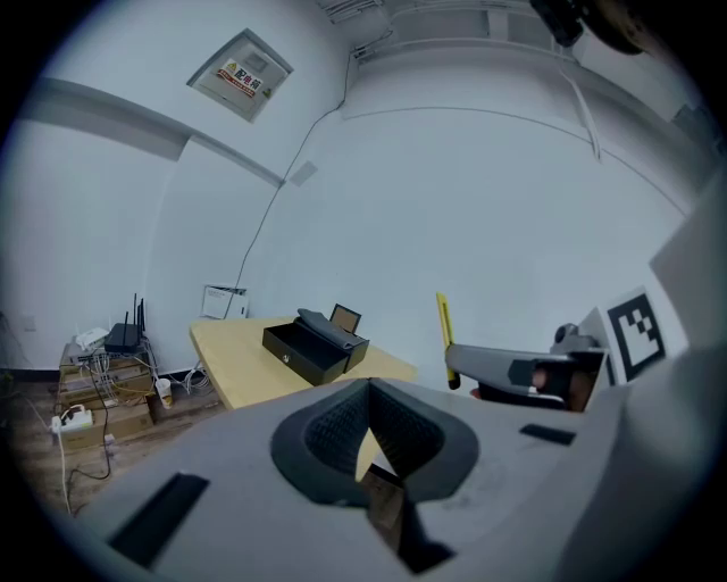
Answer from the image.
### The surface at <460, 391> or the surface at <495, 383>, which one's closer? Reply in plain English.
Of the surface at <495, 383> and the surface at <460, 391>, the lower depth value goes to the surface at <495, 383>.

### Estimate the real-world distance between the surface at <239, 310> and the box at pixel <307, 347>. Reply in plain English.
The distance separating the surface at <239, 310> and the box at pixel <307, 347> is roughly 730 millimeters.

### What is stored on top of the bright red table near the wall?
The table is not bright red; it has a pale yellow wooden top, and a black box with an open drawer rests on it.

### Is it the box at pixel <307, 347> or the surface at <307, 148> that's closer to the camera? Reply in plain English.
The nearer to the camera, of the box at pixel <307, 347> and the surface at <307, 148>, is the box at pixel <307, 347>.

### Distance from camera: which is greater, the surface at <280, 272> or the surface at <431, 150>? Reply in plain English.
Of the surface at <280, 272> and the surface at <431, 150>, the camera is farther from the surface at <280, 272>.

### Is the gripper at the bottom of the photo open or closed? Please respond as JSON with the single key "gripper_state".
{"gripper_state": "open"}

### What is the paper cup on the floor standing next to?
The paper cup is next to the cardboard boxes that hold the networking equipment and cables.

